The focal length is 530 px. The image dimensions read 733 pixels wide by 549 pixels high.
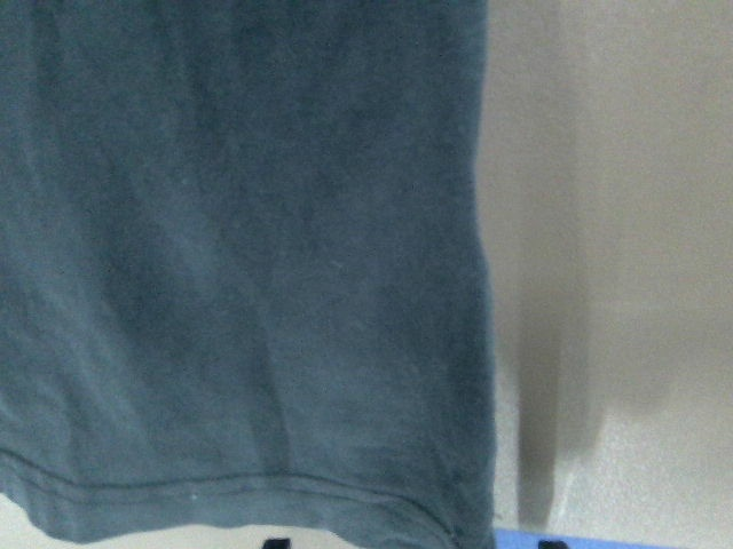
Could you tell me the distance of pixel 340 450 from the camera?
150 mm

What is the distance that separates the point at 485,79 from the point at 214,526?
16.2 centimetres

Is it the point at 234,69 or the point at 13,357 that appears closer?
the point at 234,69

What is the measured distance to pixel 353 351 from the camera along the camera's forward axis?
136 mm

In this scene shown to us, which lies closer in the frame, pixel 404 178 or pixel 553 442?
pixel 404 178

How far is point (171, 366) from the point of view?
0.495 feet

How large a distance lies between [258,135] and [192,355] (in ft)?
0.216

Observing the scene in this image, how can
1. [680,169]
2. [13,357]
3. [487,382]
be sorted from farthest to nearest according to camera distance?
[13,357] → [487,382] → [680,169]

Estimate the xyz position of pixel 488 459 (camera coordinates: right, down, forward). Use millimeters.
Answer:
(31, 49, 138)

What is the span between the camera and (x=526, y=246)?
0.122 meters

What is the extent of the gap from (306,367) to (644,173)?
93 mm

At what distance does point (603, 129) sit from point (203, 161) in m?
0.090

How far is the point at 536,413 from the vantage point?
13.8 cm

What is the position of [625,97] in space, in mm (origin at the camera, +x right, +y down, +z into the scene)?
(52, -35, 106)

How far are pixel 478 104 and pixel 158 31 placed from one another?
72 millimetres

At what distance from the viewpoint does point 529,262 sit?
0.123m

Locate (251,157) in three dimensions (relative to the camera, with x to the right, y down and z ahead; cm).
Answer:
(-2.7, -2.7, 12.4)

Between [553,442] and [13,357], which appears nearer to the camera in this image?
[553,442]

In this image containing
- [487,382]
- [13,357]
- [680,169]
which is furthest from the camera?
[13,357]

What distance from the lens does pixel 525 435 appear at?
0.142 m

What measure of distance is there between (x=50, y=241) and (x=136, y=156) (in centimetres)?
3.6

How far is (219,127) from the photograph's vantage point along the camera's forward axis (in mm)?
123

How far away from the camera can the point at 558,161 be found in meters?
0.113
